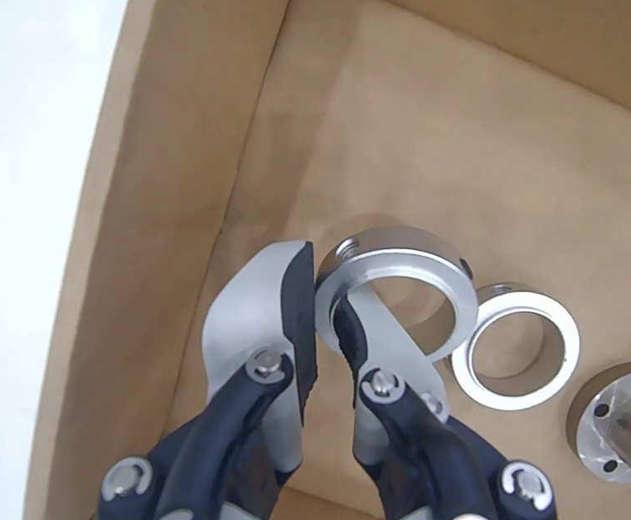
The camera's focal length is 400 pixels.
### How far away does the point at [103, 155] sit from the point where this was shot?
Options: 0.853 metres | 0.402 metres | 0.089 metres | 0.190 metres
0.089 metres

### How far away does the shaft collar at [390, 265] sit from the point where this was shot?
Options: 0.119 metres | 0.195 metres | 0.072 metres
0.119 metres

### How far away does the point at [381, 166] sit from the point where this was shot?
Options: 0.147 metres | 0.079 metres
0.147 metres

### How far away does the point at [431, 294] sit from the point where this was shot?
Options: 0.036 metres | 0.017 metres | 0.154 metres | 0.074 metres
0.154 metres

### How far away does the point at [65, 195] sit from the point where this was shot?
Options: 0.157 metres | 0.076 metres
0.157 metres

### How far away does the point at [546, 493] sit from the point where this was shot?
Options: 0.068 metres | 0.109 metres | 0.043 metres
0.068 metres

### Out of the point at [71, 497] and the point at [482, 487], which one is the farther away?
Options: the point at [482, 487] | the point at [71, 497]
the point at [71, 497]

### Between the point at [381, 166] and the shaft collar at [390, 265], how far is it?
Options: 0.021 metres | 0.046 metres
0.046 metres

